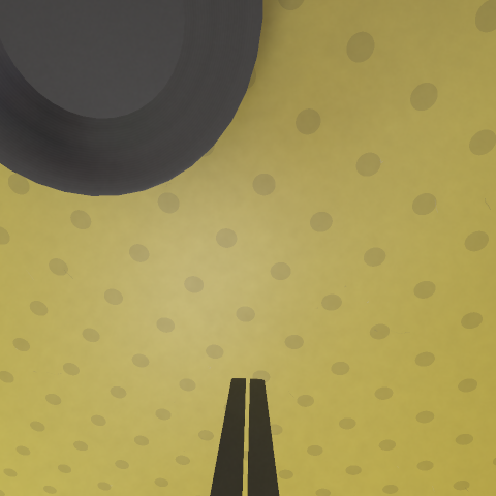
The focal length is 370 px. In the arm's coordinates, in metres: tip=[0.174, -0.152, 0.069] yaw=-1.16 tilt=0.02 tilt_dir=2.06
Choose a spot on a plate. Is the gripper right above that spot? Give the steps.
Plate: at (87, 83)
Going straight down, the gripper lands at: (256, 228)
Offset right in the image ~ -0.080 m
Offset up in the image ~ 0.071 m
Image right, in the arm's axes = (cos(yaw), sin(yaw)) = (cos(-1.16), sin(-1.16)) = (0.399, -0.917)
Image up, in the arm's axes = (-sin(yaw), cos(yaw)) = (0.917, 0.399)
Move = offset right * image right + offset up * image up = -0.080 * (0.399, -0.917) + 0.071 * (0.917, 0.399) = (0.033, 0.102) m
Target = tip + move = (0.174, -0.152) + (0.033, 0.102) = (0.207, -0.050) m
Length of the move = sqrt(0.033**2 + 0.102**2) = 0.107 m
Lined up (within 0.02 m)? 0.107 >= 0.02, so no
